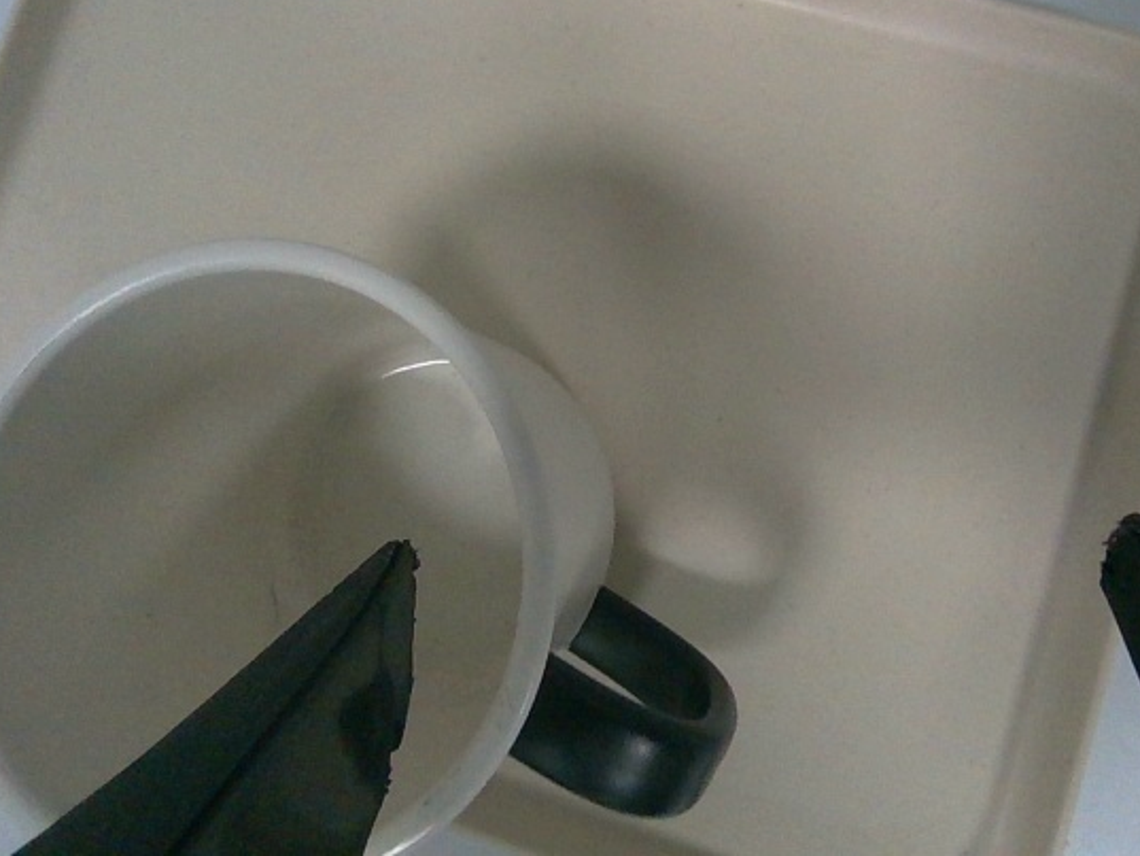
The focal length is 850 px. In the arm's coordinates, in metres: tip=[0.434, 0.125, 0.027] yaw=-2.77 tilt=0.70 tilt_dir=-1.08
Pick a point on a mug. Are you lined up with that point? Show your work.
Mug: at (253, 411)
Spot straight below the gripper: (730, 522)
Gap right in the picture ≈ -0.105 m
Gap up in the picture ≈ 0.024 m
Picture right, in the arm's axes = (cos(yaw), sin(yaw)) = (cos(-2.77), sin(-2.77)) = (-0.932, -0.363)
Picture up, in the arm's axes = (-sin(yaw), cos(yaw)) = (0.363, -0.932)
Move = gap right × picture right + gap up × picture up = -0.105 × (-0.932, -0.363) + 0.024 × (0.363, -0.932) = (0.107, 0.016) m
New position = tip + move = (0.434, 0.125) + (0.107, 0.016) = (0.541, 0.141) m
Length of the move = √(0.107² + 0.016²) = 0.108 m
Lined up (within 0.02 m)? 0.108 ≥ 0.02, so no
